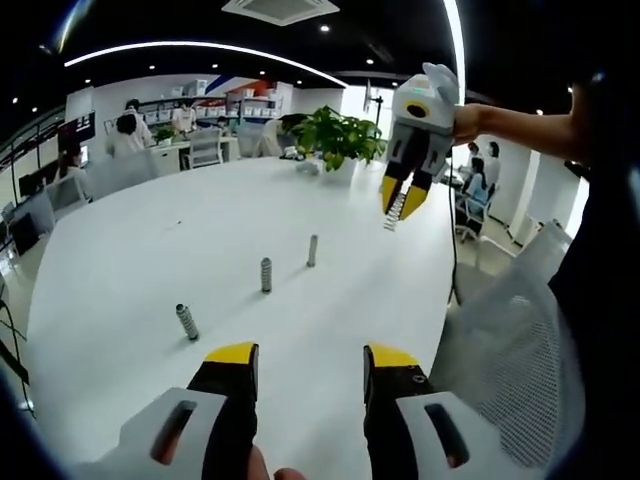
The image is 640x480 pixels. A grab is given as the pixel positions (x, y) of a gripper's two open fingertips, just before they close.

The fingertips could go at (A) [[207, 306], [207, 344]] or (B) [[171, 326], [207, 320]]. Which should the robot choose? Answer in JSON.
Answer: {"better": "B", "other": "misses"}

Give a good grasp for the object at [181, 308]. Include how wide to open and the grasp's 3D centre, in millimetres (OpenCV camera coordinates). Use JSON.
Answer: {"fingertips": [[182, 340], [194, 310]], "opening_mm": 46, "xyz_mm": [-148, 88, 205]}

